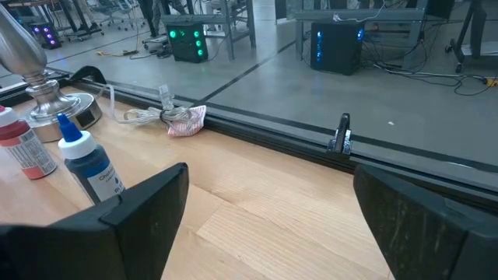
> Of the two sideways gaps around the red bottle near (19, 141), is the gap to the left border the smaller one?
yes
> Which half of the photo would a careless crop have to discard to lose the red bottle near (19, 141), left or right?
left
